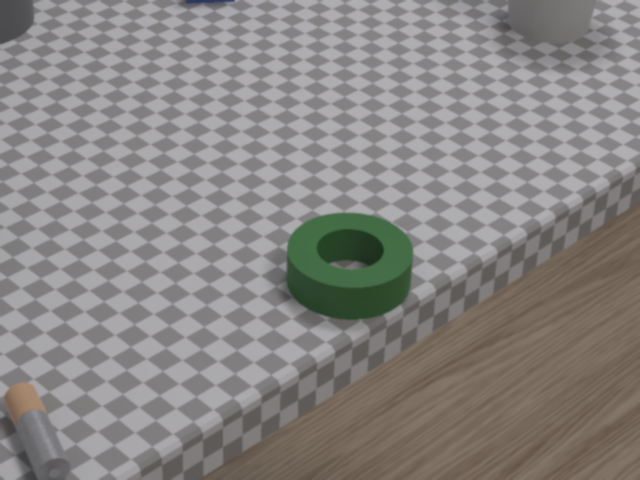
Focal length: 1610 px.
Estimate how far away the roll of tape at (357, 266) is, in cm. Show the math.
Physical size: about 5.8 cm
Opposite edges: (287, 266), (411, 266)
Size in the image = 411 - 287 = 124 px
Depth = focal length * physical size / size in the image = 1610 * 5.8 / 124 = 75.3 cm
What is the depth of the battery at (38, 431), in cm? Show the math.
Physical size: about 1.4 cm
Opposite edges: (20, 439), (52, 426)
Size in the image = sqrt((52 - 20)^2 + (439 - 426)^2) = 35 px
Depth = focal length * physical size / size in the image = 1610 * 1.4 / 35 = 64.4 cm
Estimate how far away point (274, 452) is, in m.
1.88
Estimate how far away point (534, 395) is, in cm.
197.3
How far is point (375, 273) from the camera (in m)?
0.74
